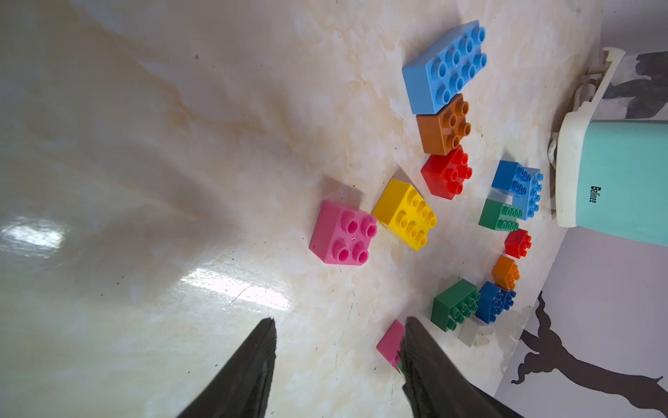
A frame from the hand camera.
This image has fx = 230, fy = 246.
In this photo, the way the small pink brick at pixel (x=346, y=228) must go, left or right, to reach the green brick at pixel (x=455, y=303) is right.
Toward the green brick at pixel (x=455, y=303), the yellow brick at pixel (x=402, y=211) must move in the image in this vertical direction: down.
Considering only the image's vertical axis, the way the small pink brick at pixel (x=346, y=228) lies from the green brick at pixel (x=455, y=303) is up.
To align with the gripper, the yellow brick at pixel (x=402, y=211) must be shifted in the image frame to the left.
